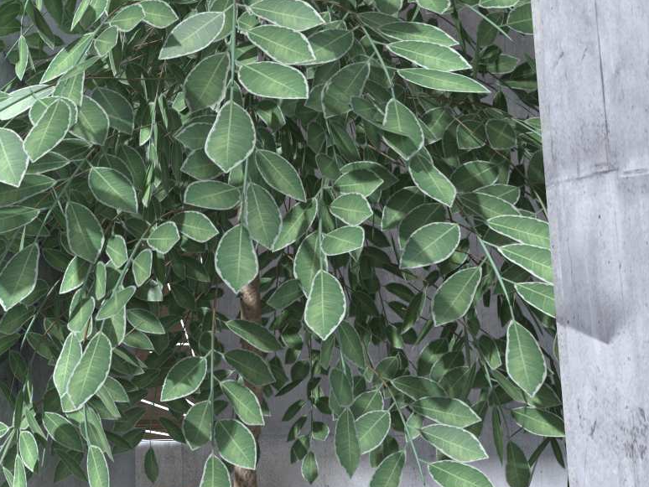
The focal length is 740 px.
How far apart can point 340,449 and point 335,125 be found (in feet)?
1.20

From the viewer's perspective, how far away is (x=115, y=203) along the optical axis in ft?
2.36

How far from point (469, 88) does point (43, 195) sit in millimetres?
650

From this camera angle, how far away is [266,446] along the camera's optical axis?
424 cm

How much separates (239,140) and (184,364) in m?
0.22

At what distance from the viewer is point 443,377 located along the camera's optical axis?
814 mm

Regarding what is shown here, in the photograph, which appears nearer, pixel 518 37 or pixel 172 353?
pixel 172 353

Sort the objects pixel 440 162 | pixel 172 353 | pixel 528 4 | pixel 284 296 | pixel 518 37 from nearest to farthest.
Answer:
pixel 284 296 < pixel 528 4 < pixel 440 162 < pixel 172 353 < pixel 518 37

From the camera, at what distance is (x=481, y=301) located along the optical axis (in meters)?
4.00

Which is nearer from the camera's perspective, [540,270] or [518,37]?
[540,270]

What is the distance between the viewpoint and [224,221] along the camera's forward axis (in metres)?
1.26

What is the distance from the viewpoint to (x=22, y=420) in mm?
798

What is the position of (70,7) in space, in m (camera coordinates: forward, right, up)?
(1.04, -0.35, 0.32)

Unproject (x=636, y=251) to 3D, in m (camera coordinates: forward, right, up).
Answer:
(0.58, 0.24, -0.01)

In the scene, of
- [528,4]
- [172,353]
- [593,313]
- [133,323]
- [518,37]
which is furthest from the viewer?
[518,37]

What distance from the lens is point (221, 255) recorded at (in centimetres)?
60

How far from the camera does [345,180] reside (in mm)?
685

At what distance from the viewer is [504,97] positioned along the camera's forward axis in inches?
37.9

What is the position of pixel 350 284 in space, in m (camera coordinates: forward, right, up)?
(1.30, 0.05, -0.07)

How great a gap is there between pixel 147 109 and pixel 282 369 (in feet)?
1.99

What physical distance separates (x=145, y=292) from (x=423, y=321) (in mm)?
3091

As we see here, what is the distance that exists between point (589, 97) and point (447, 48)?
144mm

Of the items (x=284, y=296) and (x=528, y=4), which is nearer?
(x=284, y=296)
